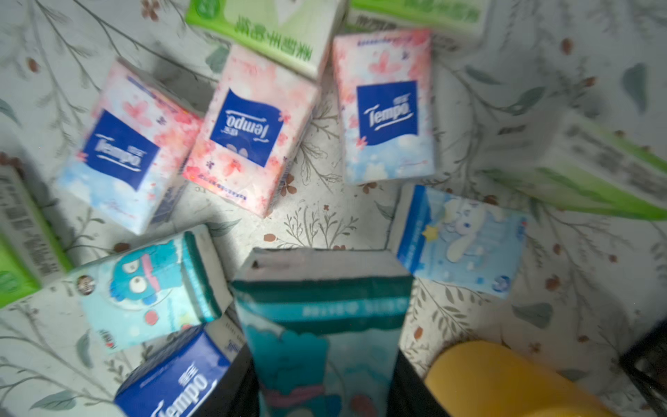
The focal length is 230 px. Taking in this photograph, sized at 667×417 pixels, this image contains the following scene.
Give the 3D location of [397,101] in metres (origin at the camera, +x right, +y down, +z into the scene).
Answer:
(0.041, -0.052, 0.129)

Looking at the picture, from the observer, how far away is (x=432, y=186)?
166mm

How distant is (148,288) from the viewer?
13.6cm

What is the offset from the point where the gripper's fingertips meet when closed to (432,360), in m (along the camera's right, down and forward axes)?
(0.086, 0.064, 0.089)

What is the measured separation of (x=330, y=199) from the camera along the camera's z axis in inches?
6.50

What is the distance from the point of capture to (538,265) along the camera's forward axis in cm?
17.6

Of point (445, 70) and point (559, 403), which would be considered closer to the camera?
point (559, 403)

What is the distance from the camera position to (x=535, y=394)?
125 mm

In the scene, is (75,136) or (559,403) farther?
(75,136)

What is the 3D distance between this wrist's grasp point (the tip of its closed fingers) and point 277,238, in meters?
0.084

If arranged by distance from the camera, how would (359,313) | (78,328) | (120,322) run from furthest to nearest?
(78,328)
(120,322)
(359,313)

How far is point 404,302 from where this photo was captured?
6.1cm

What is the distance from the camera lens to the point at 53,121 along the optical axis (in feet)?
0.504

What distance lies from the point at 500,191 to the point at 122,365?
30.4 cm

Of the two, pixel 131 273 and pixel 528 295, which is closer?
pixel 131 273

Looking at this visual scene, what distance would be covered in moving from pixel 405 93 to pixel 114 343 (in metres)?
0.219

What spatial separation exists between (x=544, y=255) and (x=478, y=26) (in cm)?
15.8

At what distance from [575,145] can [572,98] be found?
8.2 centimetres

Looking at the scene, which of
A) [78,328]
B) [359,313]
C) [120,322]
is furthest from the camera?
[78,328]

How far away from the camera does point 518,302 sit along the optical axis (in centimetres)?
18.0

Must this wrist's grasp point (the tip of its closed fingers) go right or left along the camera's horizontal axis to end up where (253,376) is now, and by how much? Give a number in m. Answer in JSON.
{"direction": "left", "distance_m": 0.021}

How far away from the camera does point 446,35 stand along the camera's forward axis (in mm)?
127

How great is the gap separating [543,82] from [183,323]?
27.6cm

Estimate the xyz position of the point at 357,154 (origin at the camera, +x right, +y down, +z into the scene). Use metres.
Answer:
(0.019, -0.026, 0.133)

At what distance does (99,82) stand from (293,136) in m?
0.136

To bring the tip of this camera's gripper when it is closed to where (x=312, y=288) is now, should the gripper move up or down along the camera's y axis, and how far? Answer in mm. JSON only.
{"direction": "up", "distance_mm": 31}

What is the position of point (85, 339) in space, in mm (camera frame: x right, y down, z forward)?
(-175, 93, 172)
